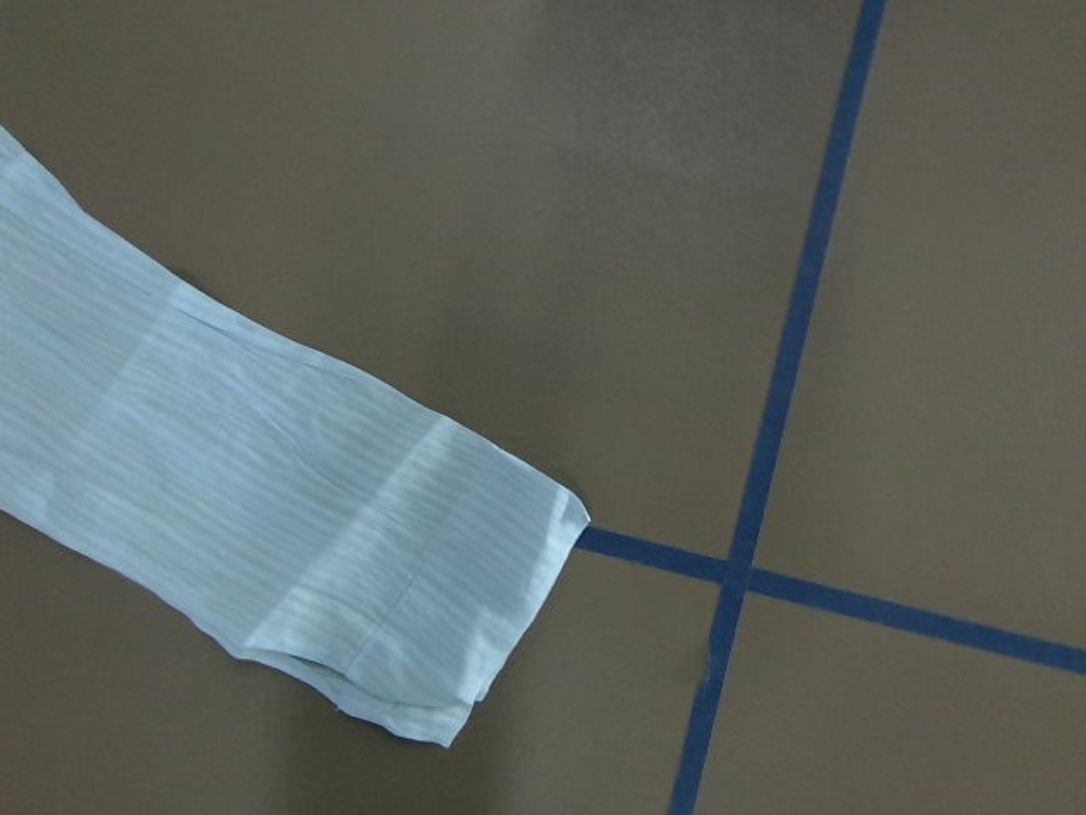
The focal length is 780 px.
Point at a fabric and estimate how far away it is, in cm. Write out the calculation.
Location: (357, 544)
Edge pixels: (135, 580), (288, 339)
Size in pixels = √((288 - 135)² + (580 - 339)²) = 285 px
Real size ≈ 11.7 cm
Distance = focal length · real size / size in pixels = 780 · 11.7 / 285 = 32.0 cm
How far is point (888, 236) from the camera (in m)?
0.329
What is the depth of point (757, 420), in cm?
32.5
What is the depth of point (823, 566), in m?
0.320
